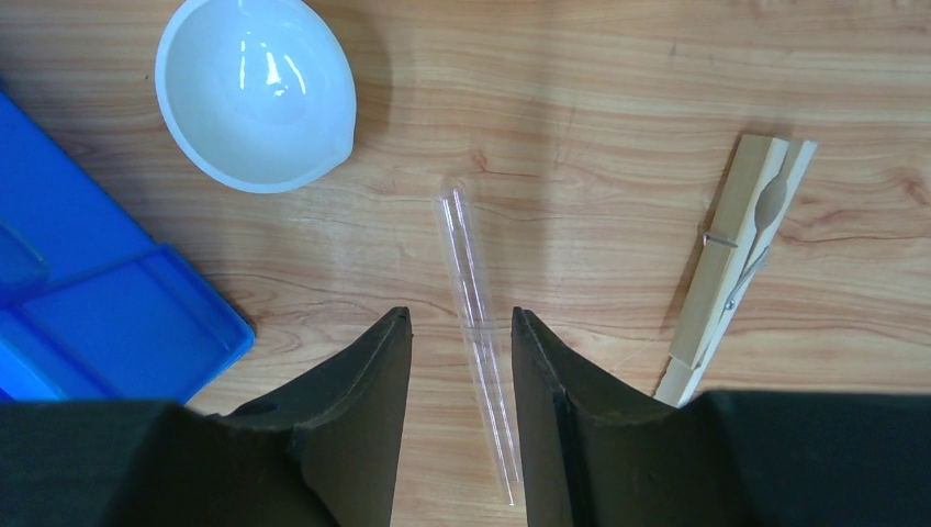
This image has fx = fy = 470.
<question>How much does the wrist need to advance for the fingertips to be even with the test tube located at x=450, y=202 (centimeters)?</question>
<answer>approx. 5.3 centimeters</answer>
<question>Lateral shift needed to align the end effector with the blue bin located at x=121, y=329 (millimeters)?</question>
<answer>left: 104 millimeters</answer>
